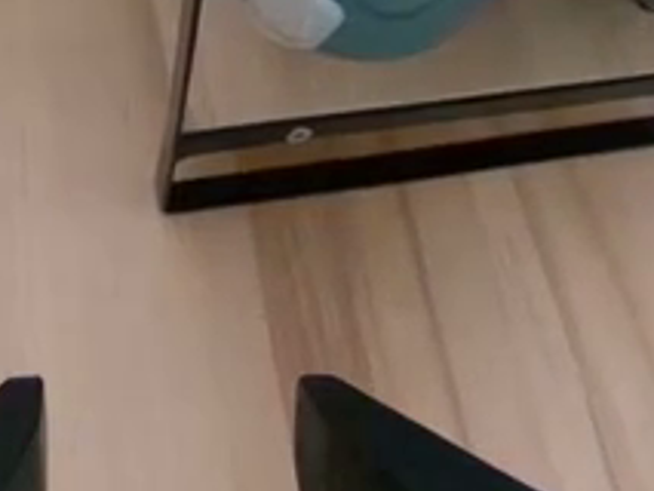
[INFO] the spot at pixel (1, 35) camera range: 33 cm
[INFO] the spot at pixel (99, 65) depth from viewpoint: 33 cm
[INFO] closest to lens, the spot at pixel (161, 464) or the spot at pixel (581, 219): the spot at pixel (161, 464)
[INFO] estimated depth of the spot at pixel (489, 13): 31 cm
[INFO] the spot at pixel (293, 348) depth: 31 cm
